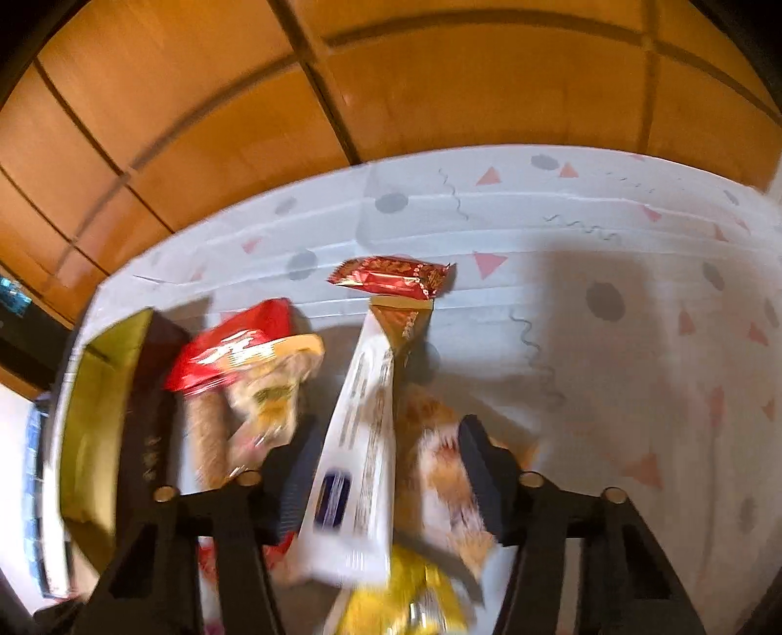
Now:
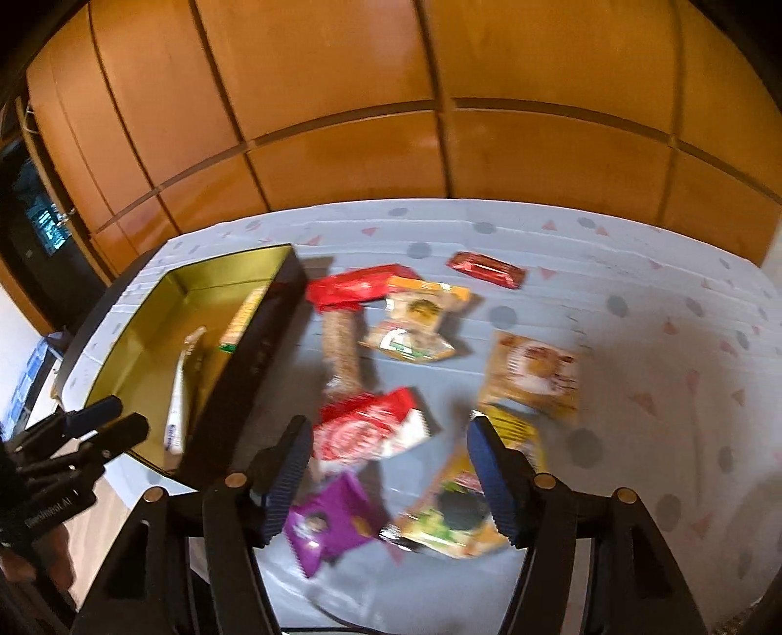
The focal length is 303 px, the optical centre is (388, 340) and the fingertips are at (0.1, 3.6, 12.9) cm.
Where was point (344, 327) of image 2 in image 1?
[205, 422]
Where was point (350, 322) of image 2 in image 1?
[214, 409]
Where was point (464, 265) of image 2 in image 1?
[354, 278]
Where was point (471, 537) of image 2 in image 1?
out of view
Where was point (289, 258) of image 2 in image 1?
[153, 325]
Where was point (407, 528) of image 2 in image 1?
out of view
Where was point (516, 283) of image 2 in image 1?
[435, 291]
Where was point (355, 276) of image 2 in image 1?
[217, 336]
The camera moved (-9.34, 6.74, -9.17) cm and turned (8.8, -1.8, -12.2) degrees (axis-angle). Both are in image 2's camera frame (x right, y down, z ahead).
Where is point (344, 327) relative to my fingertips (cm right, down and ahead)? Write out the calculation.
In image 1: (205, 422)
Lens distortion: too large to triangulate
Depth ≈ 26.4 cm
Right of the camera = (x - centre x) · depth / focal length = (344 - 388) · 26.4 / 303 = -3.8 cm
Down from the camera = (y - centre y) · depth / focal length = (327 - 340) · 26.4 / 303 = -1.1 cm
Offset = (right, down, depth) - fingertips = (-3.8, -1.1, 26.4) - (0.1, 3.6, 12.9) = (-3.9, -4.7, 13.5) cm
If I closed now, would that point be between the fingertips? no
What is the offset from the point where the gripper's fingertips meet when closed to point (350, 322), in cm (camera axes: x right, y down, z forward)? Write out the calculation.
In image 1: (214, 409)
Lens distortion: too large to triangulate
Depth ≈ 27.2 cm
Right of the camera = (x - centre x) · depth / focal length = (350 - 388) · 27.2 / 303 = -3.4 cm
Down from the camera = (y - centre y) · depth / focal length = (322 - 340) · 27.2 / 303 = -1.6 cm
Offset = (right, down, depth) - fingertips = (-3.4, -1.6, 27.2) - (0.1, 3.6, 12.9) = (-3.5, -5.2, 14.3) cm
If I closed now, would that point be between the fingertips? no
